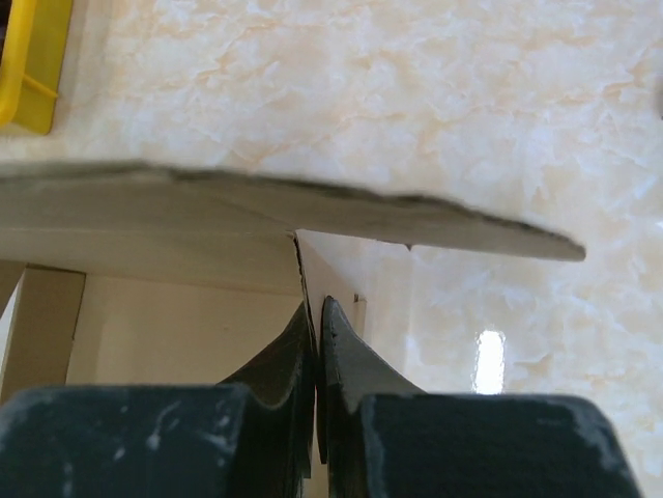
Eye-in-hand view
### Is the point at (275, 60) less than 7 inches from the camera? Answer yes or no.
No

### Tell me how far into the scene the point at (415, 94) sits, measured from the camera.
It's 13.6 inches away.

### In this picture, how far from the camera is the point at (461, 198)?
Around 12.9 inches.

